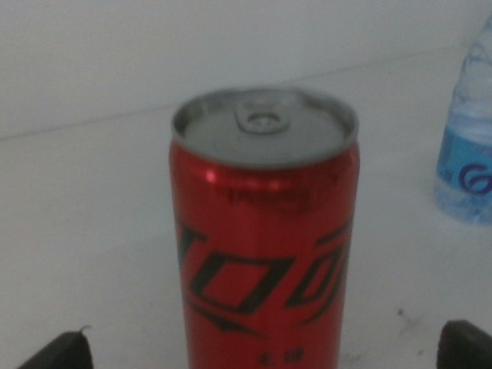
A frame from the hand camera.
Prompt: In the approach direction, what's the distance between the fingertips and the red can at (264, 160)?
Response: 4.2 cm

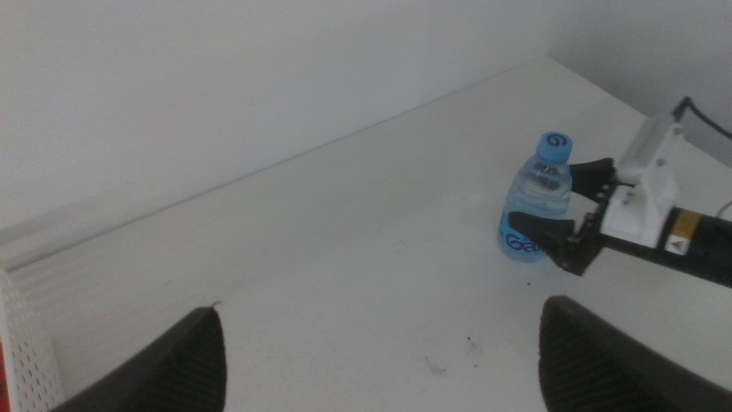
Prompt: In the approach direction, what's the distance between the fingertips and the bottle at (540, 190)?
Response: 38.0 cm

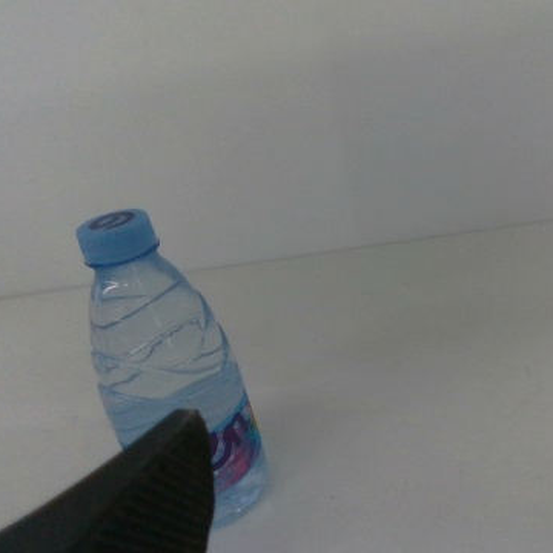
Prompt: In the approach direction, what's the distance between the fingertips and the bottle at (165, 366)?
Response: 18.1 cm

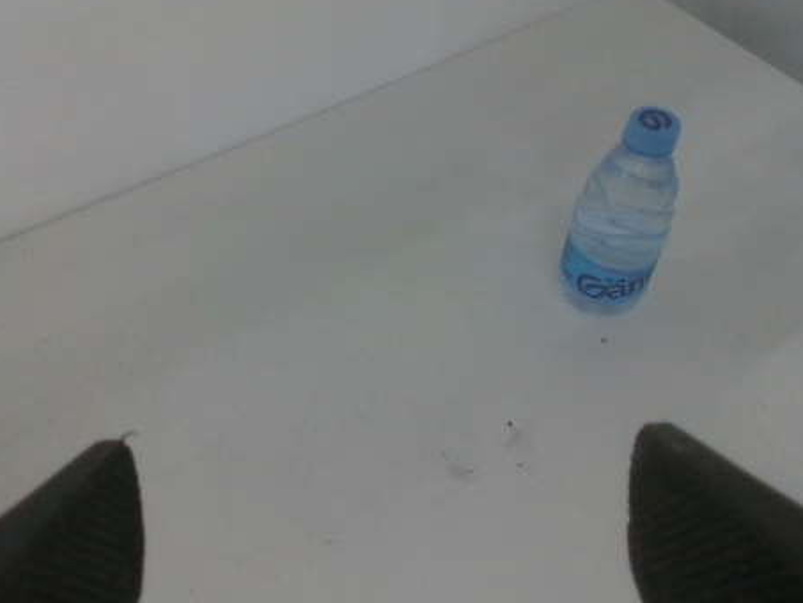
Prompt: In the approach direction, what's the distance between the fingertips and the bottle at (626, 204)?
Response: 38.5 cm

